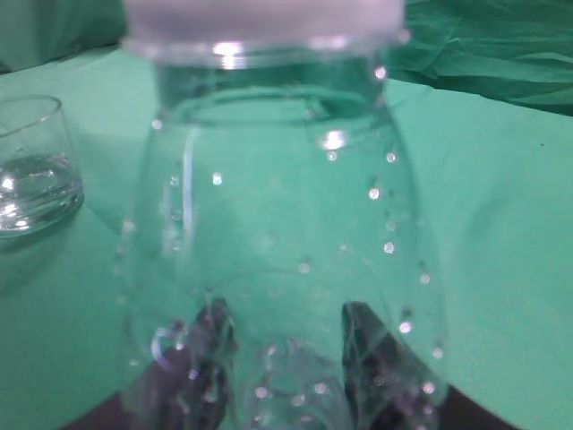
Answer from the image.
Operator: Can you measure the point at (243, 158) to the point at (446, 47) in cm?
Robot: About 25.8 cm apart.
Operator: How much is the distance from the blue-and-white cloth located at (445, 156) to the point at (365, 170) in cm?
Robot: No blue-and-white cloth in view, so I can't say.
